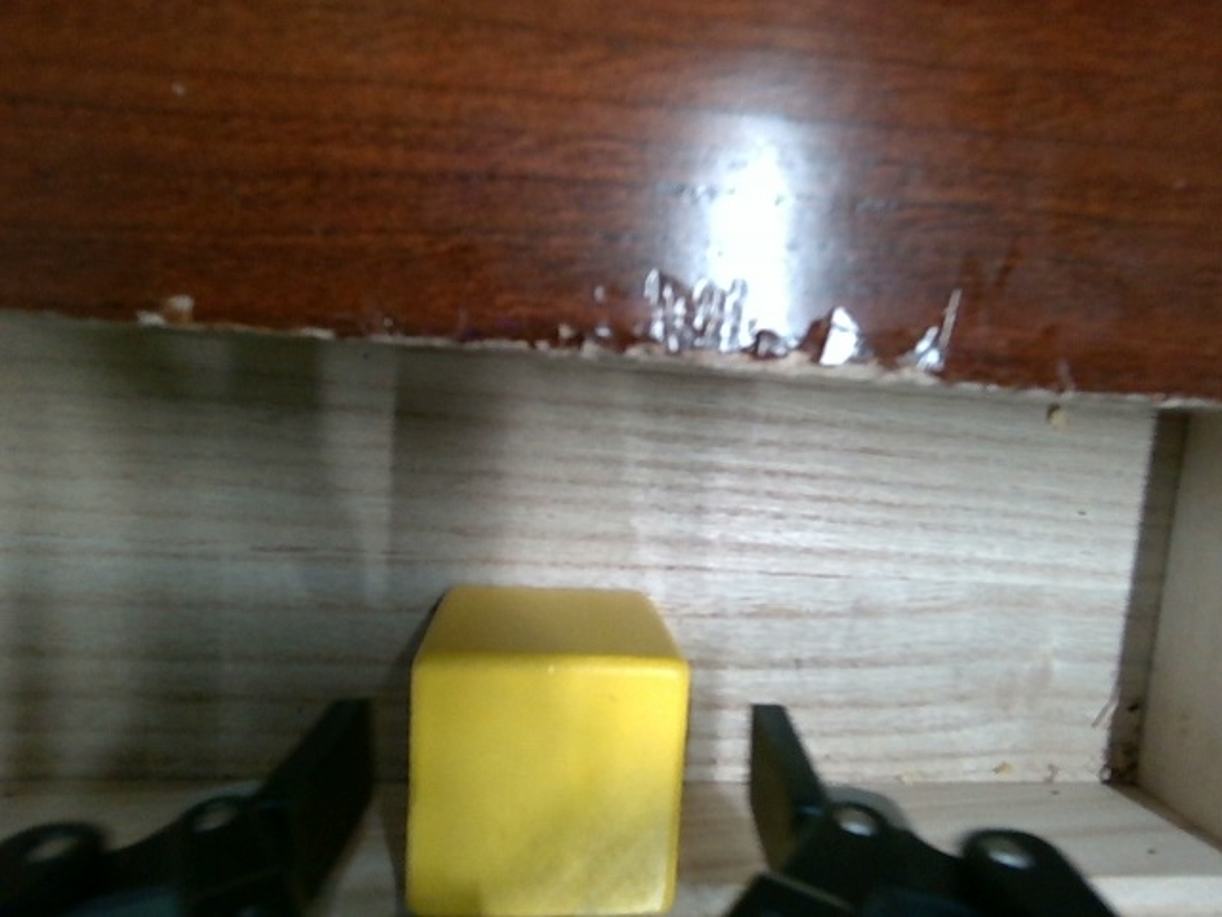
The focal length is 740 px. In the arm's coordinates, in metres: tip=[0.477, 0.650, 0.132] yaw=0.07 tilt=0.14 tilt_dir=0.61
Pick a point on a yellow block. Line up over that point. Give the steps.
Yellow block: at (548, 776)
Going straight down, the gripper lands at: (567, 730)
Offset right in the picture ≈ -0.005 m
Offset up in the picture ≈ 0.004 m
Picture right, in the arm's axes = (cos(yaw), sin(yaw)) = (cos(0.07), sin(0.07)) = (0.998, 0.070)
Picture up, in the arm's axes = (-sin(yaw), cos(yaw)) = (-0.070, 0.998)
Move = offset right × picture right + offset up × picture up = -0.005 × (0.998, 0.070) + 0.004 × (-0.070, 0.998) = (-0.005, 0.004) m
Goal = tip + move = (0.477, 0.650) + (-0.005, 0.004) = (0.472, 0.654) m
Distance to move = √((-0.005)² + 0.004²) = 0.006 m
Already lined up (within 0.02 m)? 0.006 < 0.02, so yes
